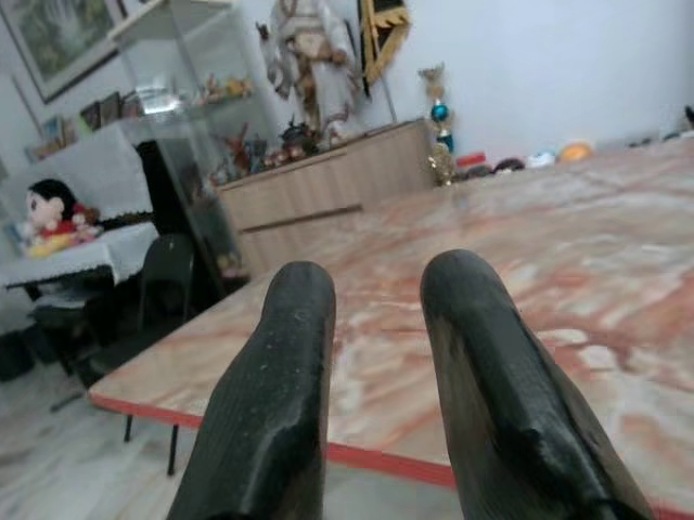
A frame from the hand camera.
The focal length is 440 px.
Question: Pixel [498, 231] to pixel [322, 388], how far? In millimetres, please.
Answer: 609 millimetres

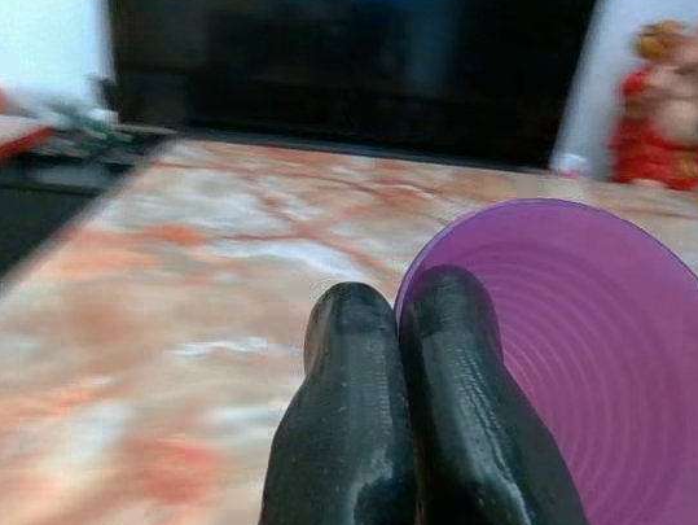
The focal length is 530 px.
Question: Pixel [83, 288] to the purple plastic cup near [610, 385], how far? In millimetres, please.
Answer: 372 millimetres

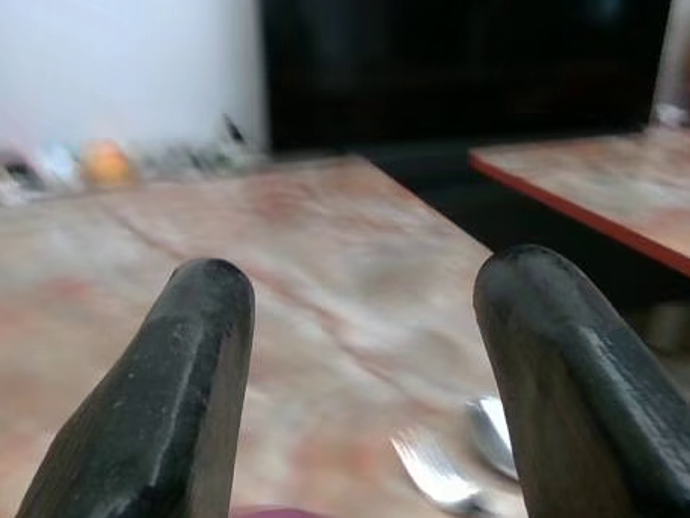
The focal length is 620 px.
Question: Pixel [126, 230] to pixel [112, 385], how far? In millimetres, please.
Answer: 687 millimetres

